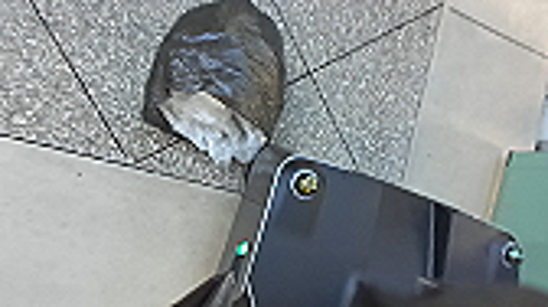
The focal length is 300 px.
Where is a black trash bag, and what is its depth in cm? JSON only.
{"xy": [213, 89], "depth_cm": 63.0}
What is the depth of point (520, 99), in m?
1.236
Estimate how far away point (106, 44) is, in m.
0.761
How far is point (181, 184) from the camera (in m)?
0.786
